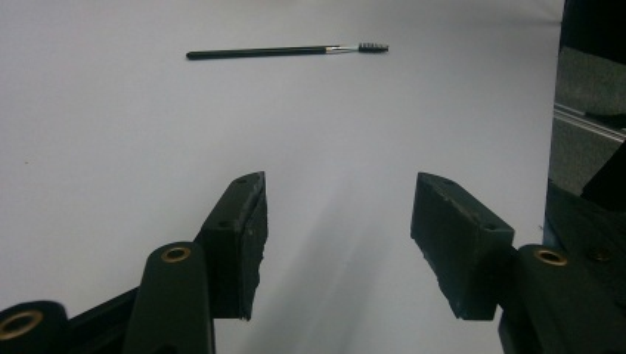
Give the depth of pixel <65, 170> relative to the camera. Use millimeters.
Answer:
195 millimeters
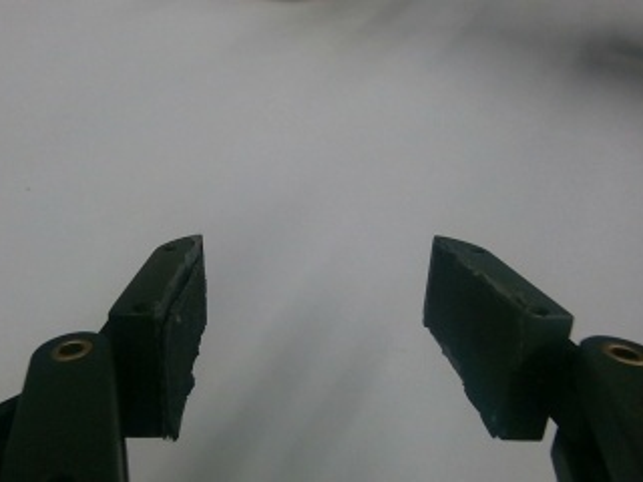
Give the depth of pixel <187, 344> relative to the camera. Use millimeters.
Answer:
81 millimeters
